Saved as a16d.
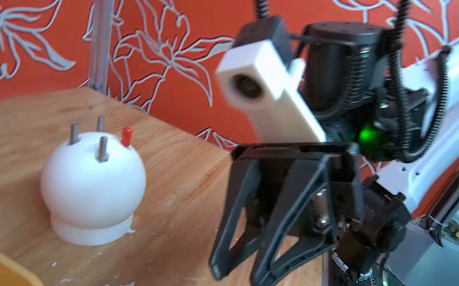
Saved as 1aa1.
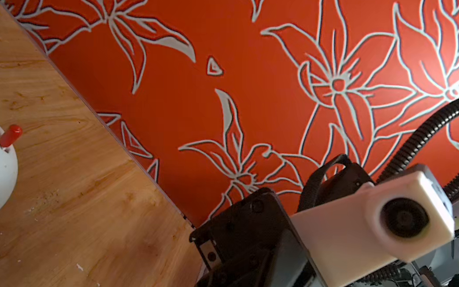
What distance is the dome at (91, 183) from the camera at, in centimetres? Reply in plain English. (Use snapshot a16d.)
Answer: 32 centimetres or so.
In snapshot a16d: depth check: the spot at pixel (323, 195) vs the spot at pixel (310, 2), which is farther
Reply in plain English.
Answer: The spot at pixel (310, 2) is the more distant one.
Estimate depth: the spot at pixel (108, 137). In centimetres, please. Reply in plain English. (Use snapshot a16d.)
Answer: 36 centimetres, roughly.
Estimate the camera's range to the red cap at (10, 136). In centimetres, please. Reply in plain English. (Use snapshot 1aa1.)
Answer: Looks like 28 centimetres.
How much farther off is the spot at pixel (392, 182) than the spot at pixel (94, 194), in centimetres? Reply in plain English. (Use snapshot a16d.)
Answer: About 7 centimetres.
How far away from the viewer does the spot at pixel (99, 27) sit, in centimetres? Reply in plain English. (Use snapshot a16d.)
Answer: That's 84 centimetres.
